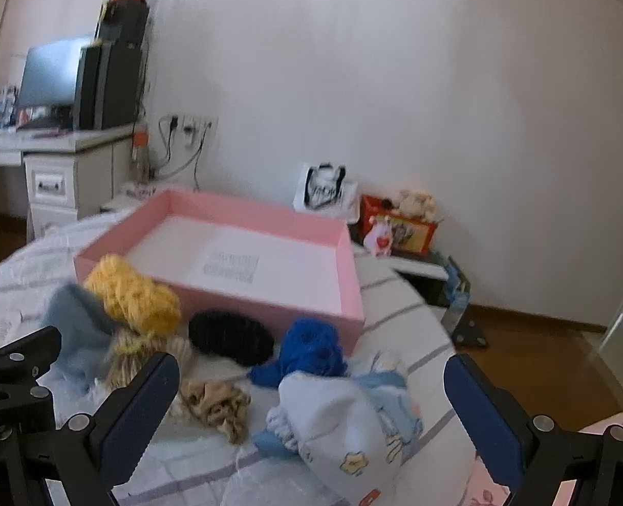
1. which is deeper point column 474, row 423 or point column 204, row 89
point column 204, row 89
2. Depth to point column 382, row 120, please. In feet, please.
4.7
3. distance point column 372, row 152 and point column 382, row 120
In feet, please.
0.6
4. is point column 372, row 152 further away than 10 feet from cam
No.
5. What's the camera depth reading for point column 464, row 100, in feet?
4.5
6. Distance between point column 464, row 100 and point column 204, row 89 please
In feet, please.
4.3
